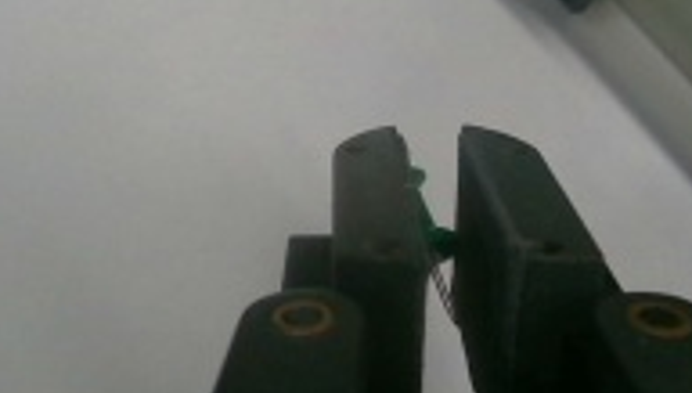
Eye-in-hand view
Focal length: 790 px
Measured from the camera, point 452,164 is sixteen centimetres away.
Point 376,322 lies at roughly eight centimetres from the camera.
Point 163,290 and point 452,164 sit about six centimetres from each other.
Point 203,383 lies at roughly fifteen centimetres from the camera.
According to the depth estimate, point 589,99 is sixteen centimetres from the camera.
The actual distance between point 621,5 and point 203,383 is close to eleven centimetres.
